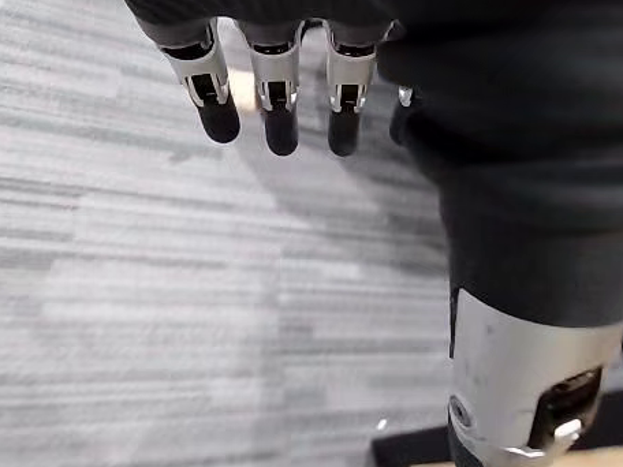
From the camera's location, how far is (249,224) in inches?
28.97

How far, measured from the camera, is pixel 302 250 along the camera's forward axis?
74.7 cm

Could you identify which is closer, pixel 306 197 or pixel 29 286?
pixel 29 286

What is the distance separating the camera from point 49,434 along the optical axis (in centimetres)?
51.2

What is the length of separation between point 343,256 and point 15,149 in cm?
56.4

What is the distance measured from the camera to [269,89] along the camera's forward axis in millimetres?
163

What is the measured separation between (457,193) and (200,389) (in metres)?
0.594

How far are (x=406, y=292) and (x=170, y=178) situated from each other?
0.481 m

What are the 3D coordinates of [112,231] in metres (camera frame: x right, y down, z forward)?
(-0.310, -0.002, 0.657)

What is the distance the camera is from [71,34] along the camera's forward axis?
0.809m

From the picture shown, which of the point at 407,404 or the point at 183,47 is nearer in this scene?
the point at 183,47

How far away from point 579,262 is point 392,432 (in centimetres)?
66.5

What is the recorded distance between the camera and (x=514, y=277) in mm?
66

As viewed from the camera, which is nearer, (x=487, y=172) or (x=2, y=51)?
(x=487, y=172)

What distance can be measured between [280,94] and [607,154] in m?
0.132

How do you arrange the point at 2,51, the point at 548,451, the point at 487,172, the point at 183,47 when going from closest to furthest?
1. the point at 487,172
2. the point at 548,451
3. the point at 183,47
4. the point at 2,51

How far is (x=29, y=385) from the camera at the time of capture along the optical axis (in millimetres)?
531

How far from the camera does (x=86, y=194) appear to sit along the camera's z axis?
674 mm

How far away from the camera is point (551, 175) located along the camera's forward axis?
0.056 m

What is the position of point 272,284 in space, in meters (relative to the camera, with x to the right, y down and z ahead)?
(-0.065, 0.087, 0.695)

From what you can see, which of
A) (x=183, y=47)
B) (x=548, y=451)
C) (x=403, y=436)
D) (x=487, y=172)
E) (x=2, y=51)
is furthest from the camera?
(x=2, y=51)

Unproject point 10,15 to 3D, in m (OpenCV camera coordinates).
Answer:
(-0.547, -0.395, 0.786)

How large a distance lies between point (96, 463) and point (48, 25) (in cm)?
76.5
